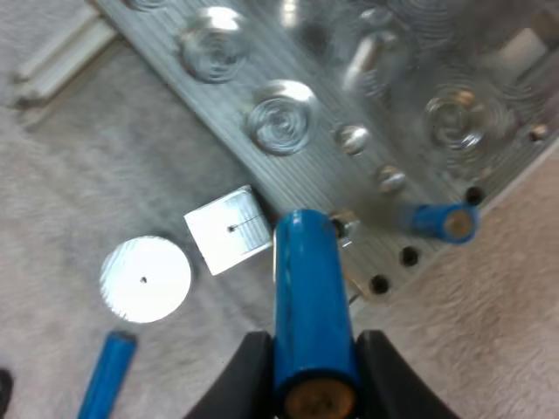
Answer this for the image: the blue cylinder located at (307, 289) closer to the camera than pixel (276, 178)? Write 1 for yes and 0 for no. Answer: 1
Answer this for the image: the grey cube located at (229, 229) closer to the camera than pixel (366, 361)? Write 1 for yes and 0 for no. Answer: 0
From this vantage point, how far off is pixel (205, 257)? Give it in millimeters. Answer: The camera is 309 mm from pixel (205, 257).
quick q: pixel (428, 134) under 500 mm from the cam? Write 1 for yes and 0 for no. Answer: 1
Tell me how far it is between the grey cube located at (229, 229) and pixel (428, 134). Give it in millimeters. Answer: 122 mm or so.
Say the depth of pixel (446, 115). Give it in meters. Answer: It's roughly 0.283 m from the lens.
